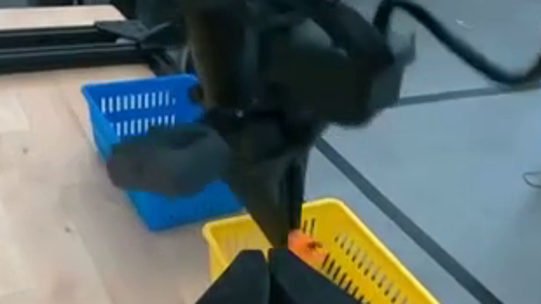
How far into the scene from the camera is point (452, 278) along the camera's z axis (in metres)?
1.806

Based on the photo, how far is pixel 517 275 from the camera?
1894 mm

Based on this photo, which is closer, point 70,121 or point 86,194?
point 86,194

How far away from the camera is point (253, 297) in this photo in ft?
0.264

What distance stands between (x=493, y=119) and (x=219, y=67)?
2.794 metres

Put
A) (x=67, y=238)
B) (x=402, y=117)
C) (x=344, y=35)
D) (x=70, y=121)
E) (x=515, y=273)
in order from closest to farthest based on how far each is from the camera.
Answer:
(x=344, y=35)
(x=67, y=238)
(x=70, y=121)
(x=515, y=273)
(x=402, y=117)

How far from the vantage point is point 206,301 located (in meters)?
0.078

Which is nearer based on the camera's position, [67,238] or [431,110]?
[67,238]

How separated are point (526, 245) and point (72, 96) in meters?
1.853

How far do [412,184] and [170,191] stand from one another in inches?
81.14

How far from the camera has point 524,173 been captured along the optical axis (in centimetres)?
246.7

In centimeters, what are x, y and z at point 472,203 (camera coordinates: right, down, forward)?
(74.0, 19.4, 218.9)

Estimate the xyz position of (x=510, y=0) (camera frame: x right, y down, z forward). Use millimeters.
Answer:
(1793, -1136, 4529)

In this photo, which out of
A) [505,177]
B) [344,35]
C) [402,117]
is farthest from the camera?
[402,117]

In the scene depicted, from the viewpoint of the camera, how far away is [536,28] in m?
4.029

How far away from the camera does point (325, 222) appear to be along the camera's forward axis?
42.3cm

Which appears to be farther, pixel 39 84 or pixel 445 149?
pixel 445 149

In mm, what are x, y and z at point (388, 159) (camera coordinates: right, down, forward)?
(463, 34, 2335)

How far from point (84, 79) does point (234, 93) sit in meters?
0.387

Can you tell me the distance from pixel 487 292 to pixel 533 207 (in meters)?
0.627

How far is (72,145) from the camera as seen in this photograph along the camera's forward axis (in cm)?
50.9

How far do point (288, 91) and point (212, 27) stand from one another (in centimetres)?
4.9

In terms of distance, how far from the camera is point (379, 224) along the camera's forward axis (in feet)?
6.434
